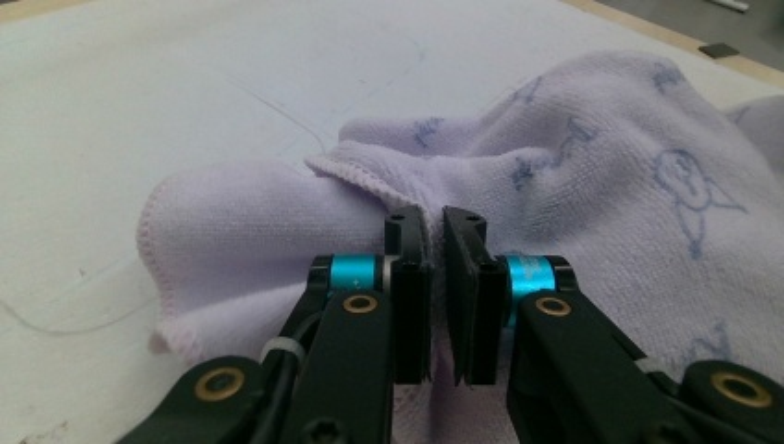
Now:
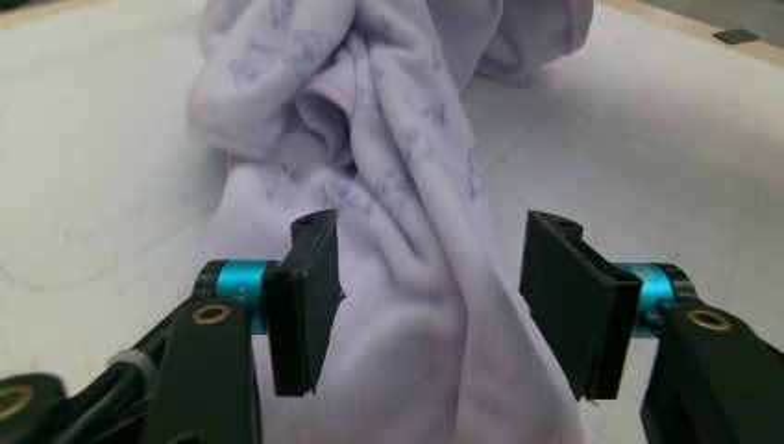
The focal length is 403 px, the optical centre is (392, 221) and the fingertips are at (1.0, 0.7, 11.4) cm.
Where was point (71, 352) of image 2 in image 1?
[107, 407]
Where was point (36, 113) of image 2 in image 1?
[29, 128]
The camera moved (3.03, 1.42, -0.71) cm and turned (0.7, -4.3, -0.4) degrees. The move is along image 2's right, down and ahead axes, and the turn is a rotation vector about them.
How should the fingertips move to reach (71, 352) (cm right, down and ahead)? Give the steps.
Match in image 1: (107, 407)
Lens distortion: small
With the camera's turn undone = (107, 407) rotated by (-0.7, 4.3, 0.4) degrees = (148, 402)
Disparity in x = 148 − 71 = 77 px
Pixels from centre = 148 − 392 = -244 px
Depth = (focal length × move right − pixels from centre × move ahead) ÷ disparity = (403 × 3.03 − (-244) × (-0.71)) ÷ 77 = (1221.09 − 173.24) ÷ 77 = 1047.85 ÷ 77 = 13.6 cm
Right of the camera ≈ -11.0 cm
Down from the camera ≈ 4.5 cm
From the fingertips = (right, down, depth) − fingertips = (-11.0, 4.5, 13.6) − (1.0, 0.7, 11.4) = (-12.0, 3.8, 2.2) cm
Between the fingers? no
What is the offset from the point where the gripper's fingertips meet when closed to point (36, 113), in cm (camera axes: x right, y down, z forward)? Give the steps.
Match in image 1: (29, 128)
Lens distortion: small
With the camera's turn undone = (29, 128) rotated by (-0.7, 4.3, 0.4) degrees = (82, 136)
Disparity in x = 82 − 36 = 46 px
Pixels from centre = 82 − 392 = -310 px
Depth = (focal length × move right − pixels from centre × move ahead) ÷ disparity = (403 × 3.03 − (-310) × (-0.71)) ÷ 46 = (1221.09 − 220.1) ÷ 46 = 1000.99 ÷ 46 = 21.8 cm
Right of the camera ≈ -19.5 cm
Down from the camera ≈ -5.9 cm
From the fingertips = (right, down, depth) − fingertips = (-19.5, -5.9, 21.8) − (1.0, 0.7, 11.4) = (-20.5, -6.6, 10.4) cm
Between the fingers? no
